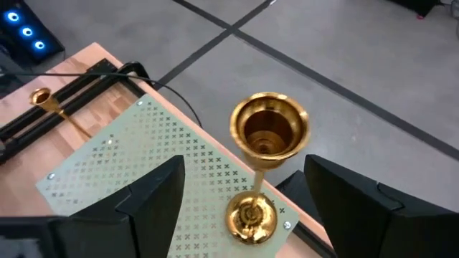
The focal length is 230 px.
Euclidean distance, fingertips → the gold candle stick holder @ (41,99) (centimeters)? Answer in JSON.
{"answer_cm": 39.6}

